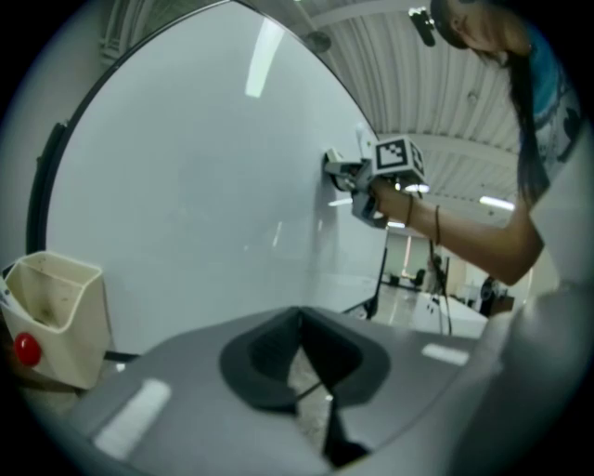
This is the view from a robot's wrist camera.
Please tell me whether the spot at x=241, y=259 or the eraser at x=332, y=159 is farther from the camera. eraser at x=332, y=159
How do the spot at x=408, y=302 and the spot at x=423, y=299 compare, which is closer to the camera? spot at x=423, y=299
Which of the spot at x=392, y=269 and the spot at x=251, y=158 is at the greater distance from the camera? spot at x=392, y=269
